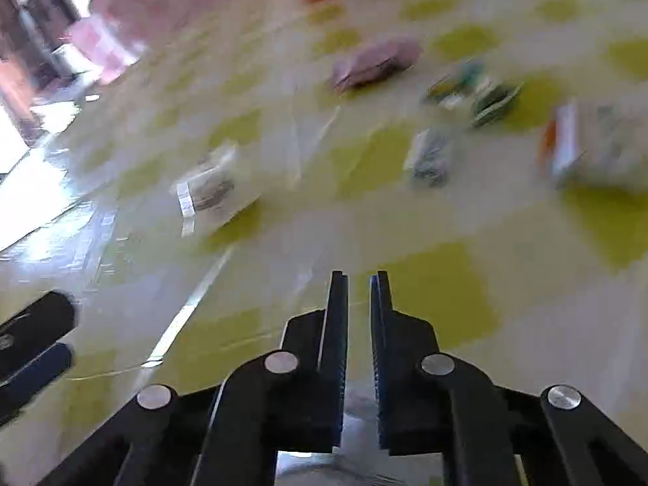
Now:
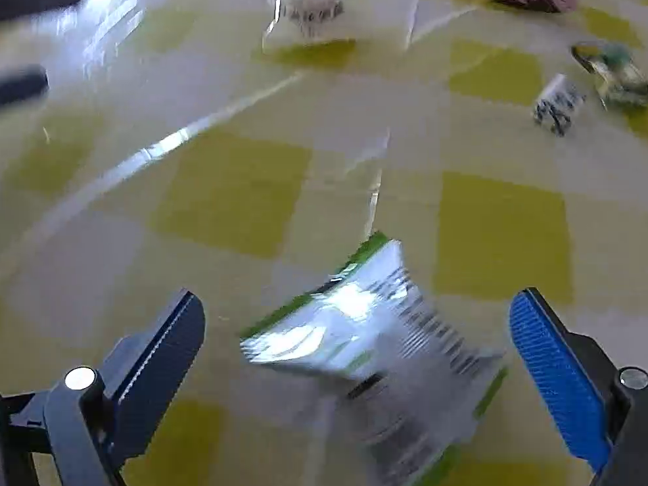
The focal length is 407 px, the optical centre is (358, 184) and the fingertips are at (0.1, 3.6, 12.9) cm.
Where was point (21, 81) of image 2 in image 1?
[47, 352]
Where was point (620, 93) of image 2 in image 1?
[480, 112]
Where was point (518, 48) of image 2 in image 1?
[386, 125]
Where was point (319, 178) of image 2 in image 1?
[272, 327]
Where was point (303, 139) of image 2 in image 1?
[250, 302]
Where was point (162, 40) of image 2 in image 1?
[120, 271]
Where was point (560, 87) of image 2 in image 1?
[424, 144]
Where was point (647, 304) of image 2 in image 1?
[575, 282]
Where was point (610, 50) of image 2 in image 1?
[463, 73]
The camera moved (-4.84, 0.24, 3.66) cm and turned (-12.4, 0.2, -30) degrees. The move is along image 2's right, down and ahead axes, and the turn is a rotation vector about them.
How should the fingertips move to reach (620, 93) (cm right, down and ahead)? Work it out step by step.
Match in image 1: (480, 112)
Lens distortion: too large to triangulate
Estimated depth ≈ 19.2 cm
Right of the camera ≈ 14.9 cm
Down from the camera ≈ -5.2 cm
From the fingertips = (right, down, depth) - fingertips = (14.9, -5.2, 19.2) - (0.1, 3.6, 12.9) = (14.8, -8.8, 6.3) cm
If I closed now, would that point be between the fingertips? no
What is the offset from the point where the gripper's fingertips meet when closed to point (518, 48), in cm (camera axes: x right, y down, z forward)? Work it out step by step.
Match in image 1: (386, 125)
Lens distortion: too large to triangulate
Estimated depth ≈ 23.3 cm
Right of the camera ≈ 10.1 cm
Down from the camera ≈ -8.6 cm
From the fingertips = (right, down, depth) - fingertips = (10.1, -8.6, 23.3) - (0.1, 3.6, 12.9) = (10.0, -12.2, 10.4) cm
If I closed now, would that point be between the fingertips? no
